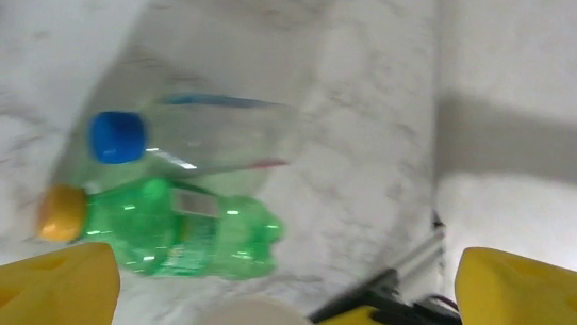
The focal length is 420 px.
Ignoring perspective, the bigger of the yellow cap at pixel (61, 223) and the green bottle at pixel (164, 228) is the green bottle.
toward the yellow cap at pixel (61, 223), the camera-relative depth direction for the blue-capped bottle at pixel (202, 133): closer
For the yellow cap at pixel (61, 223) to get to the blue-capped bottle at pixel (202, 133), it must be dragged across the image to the right.
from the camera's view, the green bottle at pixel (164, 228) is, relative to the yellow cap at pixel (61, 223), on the right.
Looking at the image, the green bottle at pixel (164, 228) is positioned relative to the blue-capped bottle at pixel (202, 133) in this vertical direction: down.
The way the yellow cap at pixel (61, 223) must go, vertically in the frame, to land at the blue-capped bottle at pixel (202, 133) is up.
